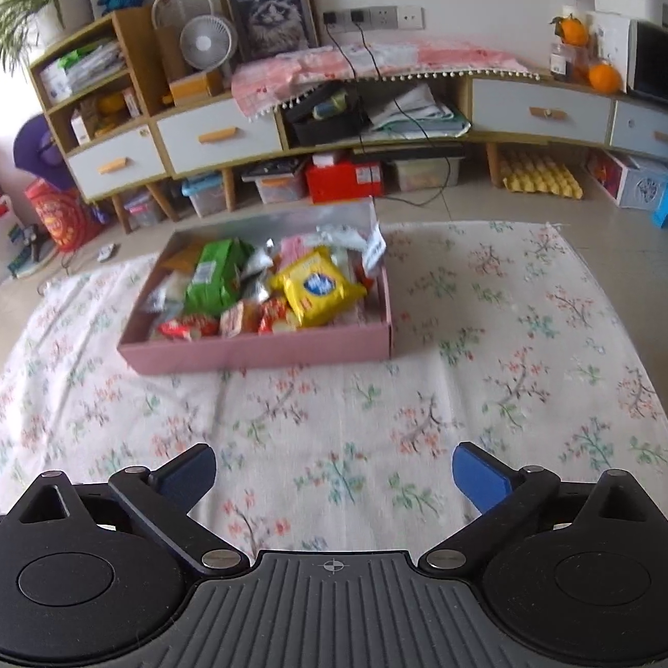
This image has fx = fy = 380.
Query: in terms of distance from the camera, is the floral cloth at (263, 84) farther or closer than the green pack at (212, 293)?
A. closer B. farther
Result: B
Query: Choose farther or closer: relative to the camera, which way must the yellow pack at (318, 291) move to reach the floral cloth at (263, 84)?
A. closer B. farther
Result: B
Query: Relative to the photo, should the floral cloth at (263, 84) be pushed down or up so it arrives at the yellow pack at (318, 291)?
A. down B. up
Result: A
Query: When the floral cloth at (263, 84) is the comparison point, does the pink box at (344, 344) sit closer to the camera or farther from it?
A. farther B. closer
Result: B
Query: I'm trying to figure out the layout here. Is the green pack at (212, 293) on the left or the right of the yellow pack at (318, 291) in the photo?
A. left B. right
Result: A
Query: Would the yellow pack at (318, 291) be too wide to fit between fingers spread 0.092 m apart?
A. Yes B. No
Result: B
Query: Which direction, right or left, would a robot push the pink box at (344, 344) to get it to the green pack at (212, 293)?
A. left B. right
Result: A
